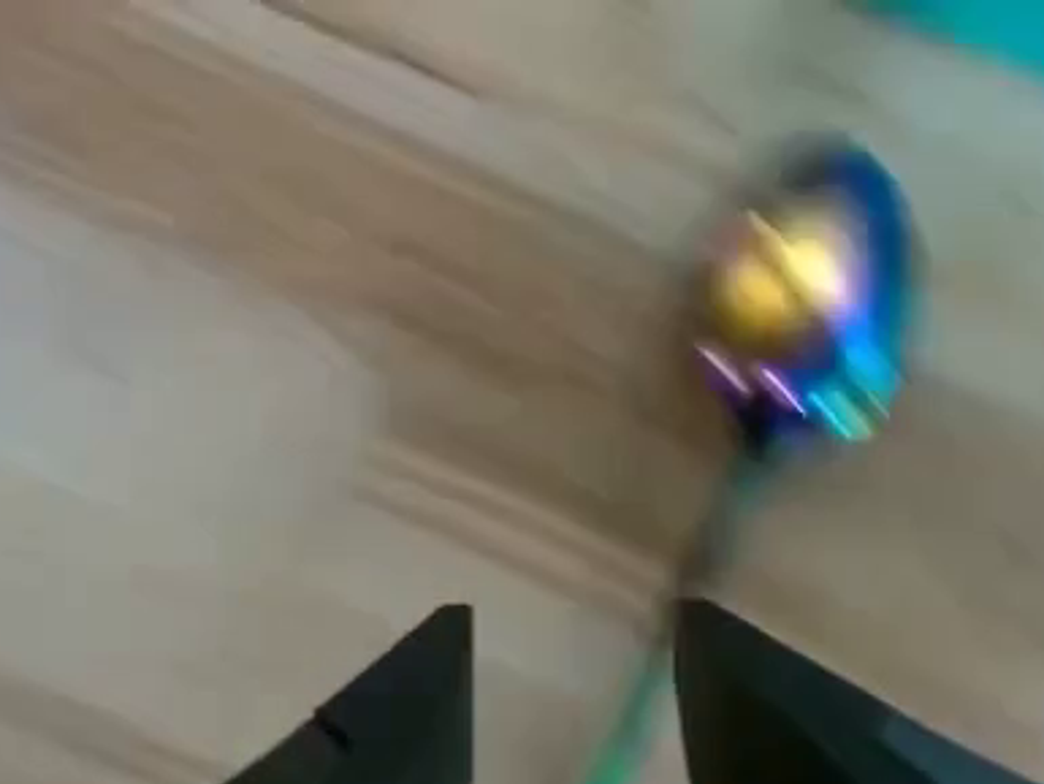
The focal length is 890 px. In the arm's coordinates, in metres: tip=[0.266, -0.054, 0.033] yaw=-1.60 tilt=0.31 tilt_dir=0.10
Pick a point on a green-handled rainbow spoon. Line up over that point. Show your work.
Green-handled rainbow spoon: at (801, 299)
Spot straight below the gripper: (563, 577)
Offset right in the picture ≈ 0.040 m
Offset up in the picture ≈ 0.048 m
Picture right, in the arm's axes = (cos(yaw), sin(yaw)) = (cos(-1.60), sin(-1.60)) = (-0.029, -1.000)
Picture up, in the arm's axes = (-sin(yaw), cos(yaw)) = (1.000, -0.029)
Move = offset right × picture right + offset up × picture up = 0.040 × (-0.029, -1.000) + 0.048 × (1.000, -0.029) = (0.047, -0.041) m
Goal = tip + move = (0.266, -0.054) + (0.047, -0.041) = (0.313, -0.095) m
Length of the move = √(0.047² + (-0.041)²) = 0.062 m
Lined up before the move (within 0.02 m)? 0.062 ≥ 0.02, so no
